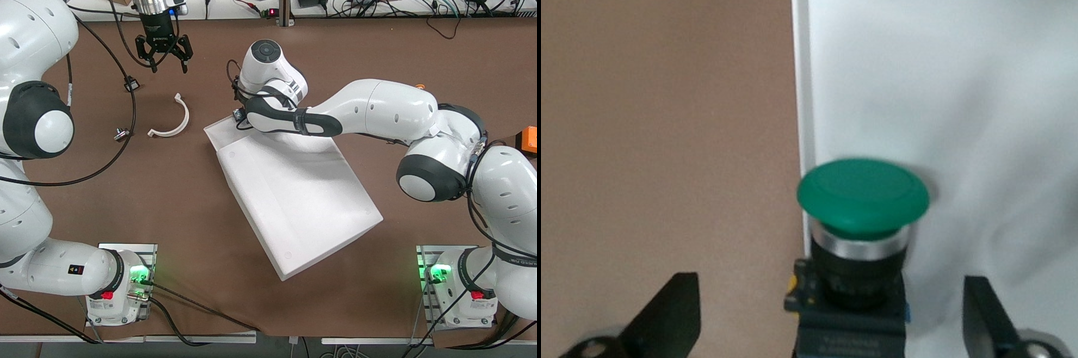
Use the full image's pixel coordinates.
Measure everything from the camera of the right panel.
Prompt: How much must you move, and which ways, to put your fingers on the button near column 861, row 280 (centimetres)? Reply in plain English.
Response: About 0.9 cm to the right, 0.0 cm up and 0.4 cm forward.

